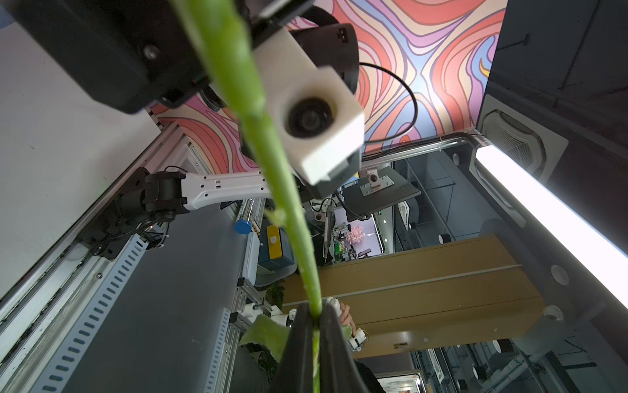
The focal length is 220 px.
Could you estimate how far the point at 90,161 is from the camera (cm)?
41.4 cm
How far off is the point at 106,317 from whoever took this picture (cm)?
38.6 cm
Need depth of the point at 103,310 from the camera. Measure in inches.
15.1 in
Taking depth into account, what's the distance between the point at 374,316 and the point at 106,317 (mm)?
2017 mm
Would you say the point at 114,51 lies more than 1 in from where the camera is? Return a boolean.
True
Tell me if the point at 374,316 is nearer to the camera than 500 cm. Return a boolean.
True
